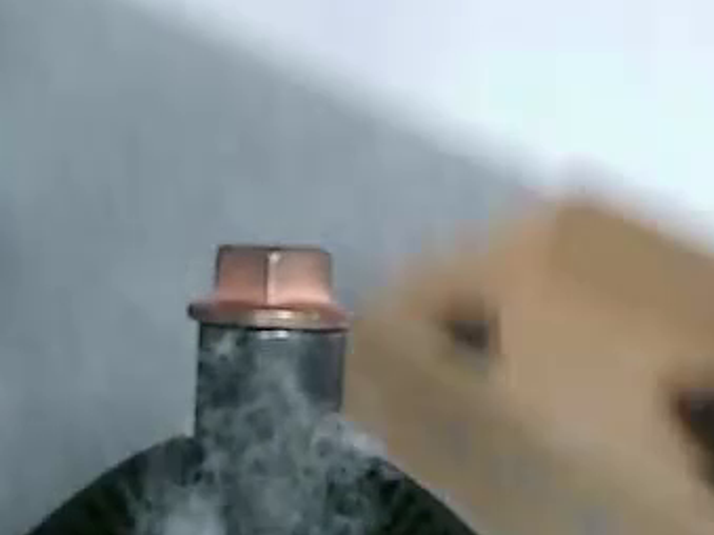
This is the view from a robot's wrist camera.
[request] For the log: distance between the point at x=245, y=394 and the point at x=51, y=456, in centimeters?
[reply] It's about 20 cm.
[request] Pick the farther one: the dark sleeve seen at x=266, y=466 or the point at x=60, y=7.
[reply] The farther one is the point at x=60, y=7.
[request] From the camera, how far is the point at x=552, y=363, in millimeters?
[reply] It's roughly 385 mm from the lens.
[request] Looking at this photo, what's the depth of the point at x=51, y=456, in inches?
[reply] Roughly 11 in from the viewpoint.
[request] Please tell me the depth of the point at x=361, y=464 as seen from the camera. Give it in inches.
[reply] Roughly 5 in from the viewpoint.
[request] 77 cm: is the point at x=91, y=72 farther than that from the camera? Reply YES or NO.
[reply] NO
